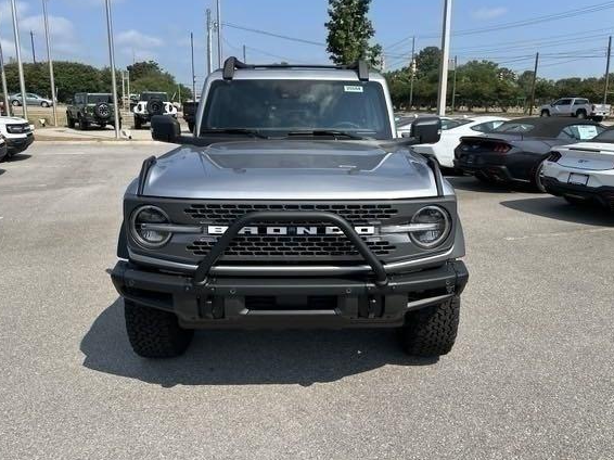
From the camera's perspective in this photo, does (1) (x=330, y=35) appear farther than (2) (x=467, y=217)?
Yes

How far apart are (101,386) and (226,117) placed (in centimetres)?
215

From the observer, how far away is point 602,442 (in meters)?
2.70

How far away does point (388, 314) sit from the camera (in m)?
2.84

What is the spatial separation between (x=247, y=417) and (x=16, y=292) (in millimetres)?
2957

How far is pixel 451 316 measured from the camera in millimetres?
3321

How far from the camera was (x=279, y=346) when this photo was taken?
3.77 m

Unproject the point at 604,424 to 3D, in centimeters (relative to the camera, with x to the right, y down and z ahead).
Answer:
(154, 100, 285)

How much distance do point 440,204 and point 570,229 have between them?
212 inches

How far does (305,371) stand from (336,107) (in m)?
2.04

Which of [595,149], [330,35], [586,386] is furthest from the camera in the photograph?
[330,35]

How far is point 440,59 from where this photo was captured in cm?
1796

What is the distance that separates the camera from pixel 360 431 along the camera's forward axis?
2813mm

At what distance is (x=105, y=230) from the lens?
729 cm

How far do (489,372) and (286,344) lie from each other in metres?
1.33

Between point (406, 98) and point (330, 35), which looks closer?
point (330, 35)

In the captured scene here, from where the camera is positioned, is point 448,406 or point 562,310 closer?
point 448,406

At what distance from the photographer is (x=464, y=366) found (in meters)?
3.49

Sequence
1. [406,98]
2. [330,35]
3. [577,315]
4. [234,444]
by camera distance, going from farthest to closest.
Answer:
[406,98], [330,35], [577,315], [234,444]

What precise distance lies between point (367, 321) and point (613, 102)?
66490mm

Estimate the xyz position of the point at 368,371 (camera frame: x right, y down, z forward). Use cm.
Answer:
(38, 88, 344)

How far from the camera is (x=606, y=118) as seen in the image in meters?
42.9

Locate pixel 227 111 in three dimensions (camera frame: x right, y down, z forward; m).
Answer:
(-0.62, -0.93, 4.33)
